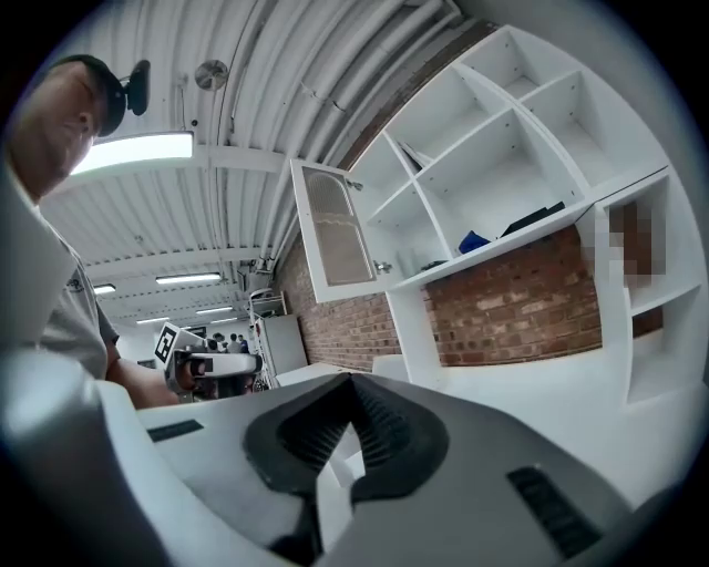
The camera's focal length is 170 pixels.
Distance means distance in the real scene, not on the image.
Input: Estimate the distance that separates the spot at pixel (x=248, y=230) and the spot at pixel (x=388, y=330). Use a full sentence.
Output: The estimated distance from the spot at pixel (x=388, y=330) to the spot at pixel (x=248, y=230) is 8.3 feet.
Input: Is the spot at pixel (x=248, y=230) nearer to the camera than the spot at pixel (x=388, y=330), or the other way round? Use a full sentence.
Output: Between the spot at pixel (x=388, y=330) and the spot at pixel (x=248, y=230), the lens is nearest to the spot at pixel (x=388, y=330).
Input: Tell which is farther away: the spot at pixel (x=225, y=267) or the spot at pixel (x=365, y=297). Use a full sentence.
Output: Between the spot at pixel (x=225, y=267) and the spot at pixel (x=365, y=297), the more distant from the lens is the spot at pixel (x=225, y=267).
